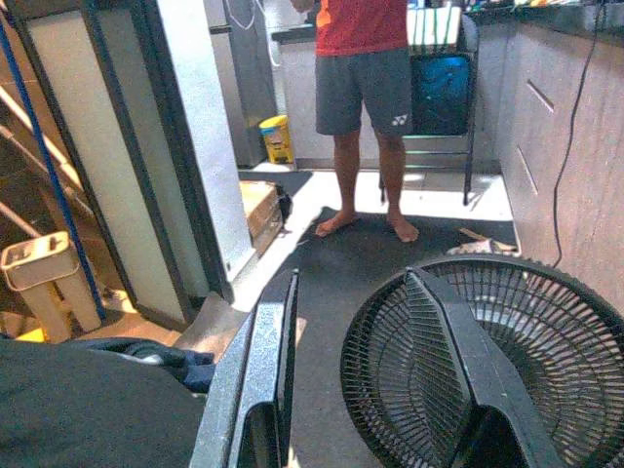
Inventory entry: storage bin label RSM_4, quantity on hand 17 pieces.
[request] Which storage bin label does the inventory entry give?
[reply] The storage bin label is RSM_4.
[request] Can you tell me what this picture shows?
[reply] It shows a cluttered indoor room where a barefoot person in a red top and grey shorts stands on a dark floor covering, with a black mesh basket-like object and two gripper jaws in the foreground.
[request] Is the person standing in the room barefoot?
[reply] Yes, the person is barefoot.
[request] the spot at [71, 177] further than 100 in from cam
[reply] no
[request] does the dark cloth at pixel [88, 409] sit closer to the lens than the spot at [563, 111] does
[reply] yes
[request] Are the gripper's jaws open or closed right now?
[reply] The gripper is open.
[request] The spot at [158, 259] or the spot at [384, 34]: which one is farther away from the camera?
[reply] Seen from the camera, of the spot at [158, 259] and the spot at [384, 34] the further one is the spot at [384, 34].
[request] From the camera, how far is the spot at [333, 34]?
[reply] The distance from the camera to the spot at [333, 34] is 48 in.
